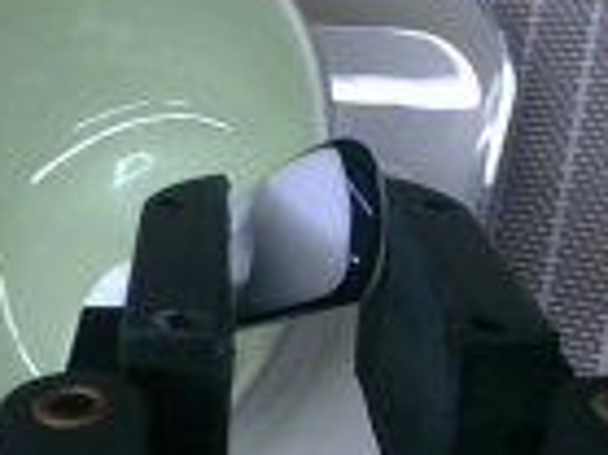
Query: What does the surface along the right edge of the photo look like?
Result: A grey, woven-looking textured surface
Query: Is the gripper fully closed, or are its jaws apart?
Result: Its jaws are apart, with a white and black object between them.
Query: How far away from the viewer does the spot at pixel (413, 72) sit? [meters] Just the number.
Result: 0.219
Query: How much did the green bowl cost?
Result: The photo can't show what the green bowl cost.
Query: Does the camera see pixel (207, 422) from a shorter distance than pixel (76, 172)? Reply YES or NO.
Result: YES
